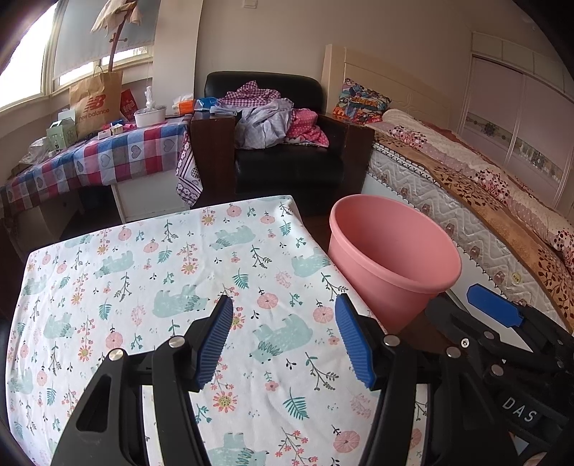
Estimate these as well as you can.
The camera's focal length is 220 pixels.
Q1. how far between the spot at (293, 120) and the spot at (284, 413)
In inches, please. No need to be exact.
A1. 48

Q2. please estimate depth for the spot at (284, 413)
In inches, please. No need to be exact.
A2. 6

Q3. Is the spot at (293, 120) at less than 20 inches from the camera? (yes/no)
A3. No.

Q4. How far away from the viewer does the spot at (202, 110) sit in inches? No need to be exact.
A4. 39

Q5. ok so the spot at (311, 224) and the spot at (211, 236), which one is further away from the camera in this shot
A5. spot at (311, 224)

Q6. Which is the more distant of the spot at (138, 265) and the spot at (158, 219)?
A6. spot at (158, 219)

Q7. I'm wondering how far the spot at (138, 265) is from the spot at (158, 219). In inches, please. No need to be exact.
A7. 3

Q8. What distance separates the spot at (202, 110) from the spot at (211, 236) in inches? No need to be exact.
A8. 41

